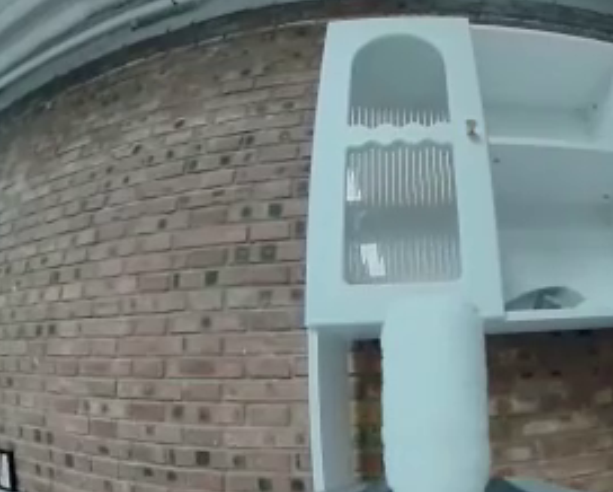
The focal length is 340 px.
Input: depth from camera for the spot at pixel (323, 384)
Output: 504 millimeters
Input: please estimate depth for the spot at pixel (440, 141)
Output: 538 millimeters
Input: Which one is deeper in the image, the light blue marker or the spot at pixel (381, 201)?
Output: This image doesn't seem to have a light blue marker in it.
